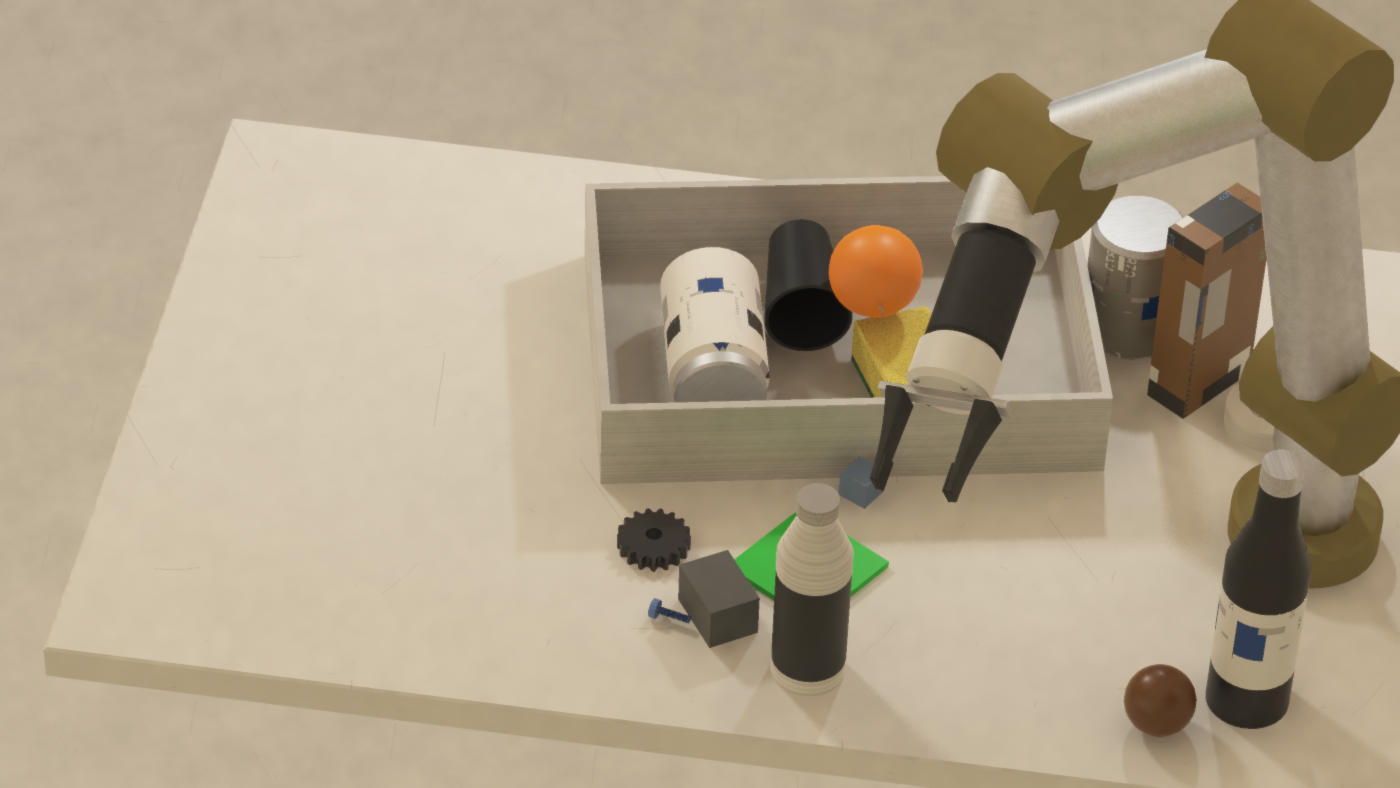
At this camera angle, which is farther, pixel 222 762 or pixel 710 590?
pixel 222 762

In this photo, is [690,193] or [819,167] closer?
[690,193]

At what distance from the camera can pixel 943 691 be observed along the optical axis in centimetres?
324.2

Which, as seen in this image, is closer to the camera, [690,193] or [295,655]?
[295,655]

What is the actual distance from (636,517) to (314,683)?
0.28 meters

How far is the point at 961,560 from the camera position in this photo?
3341mm

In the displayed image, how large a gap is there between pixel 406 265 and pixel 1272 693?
797mm

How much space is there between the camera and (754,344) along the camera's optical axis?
3.41 m

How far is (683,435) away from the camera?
3362 mm

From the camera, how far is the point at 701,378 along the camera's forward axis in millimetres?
3389

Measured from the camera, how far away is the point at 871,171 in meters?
4.84

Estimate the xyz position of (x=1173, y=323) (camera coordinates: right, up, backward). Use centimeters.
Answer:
(35.6, 5.3, -341.2)

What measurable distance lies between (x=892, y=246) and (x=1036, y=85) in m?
1.57

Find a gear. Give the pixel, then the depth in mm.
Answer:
(653, 539), 3348 mm

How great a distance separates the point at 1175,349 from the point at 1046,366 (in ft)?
0.38

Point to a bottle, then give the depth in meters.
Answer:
(1262, 603), 3.138 meters

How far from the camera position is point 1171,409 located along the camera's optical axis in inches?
136.36

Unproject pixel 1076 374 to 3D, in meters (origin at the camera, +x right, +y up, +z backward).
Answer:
(0.290, 0.015, -3.490)

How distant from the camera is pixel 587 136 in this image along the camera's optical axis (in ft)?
15.97
